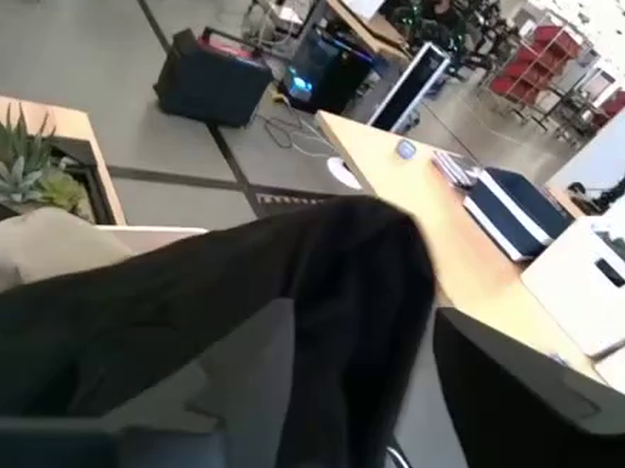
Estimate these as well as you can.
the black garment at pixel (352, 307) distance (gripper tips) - 10.2 centimeters
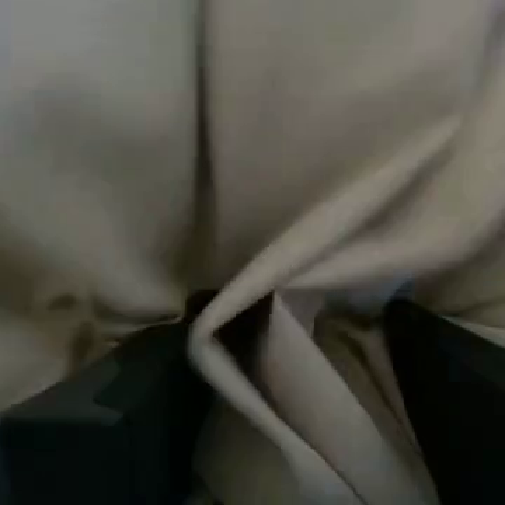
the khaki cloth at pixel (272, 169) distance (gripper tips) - 3.9 centimeters
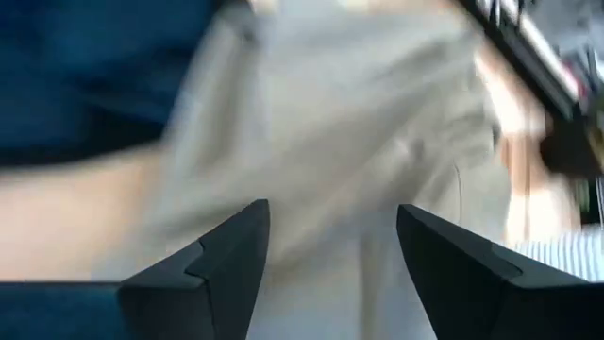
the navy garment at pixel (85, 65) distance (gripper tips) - 12.0 centimeters
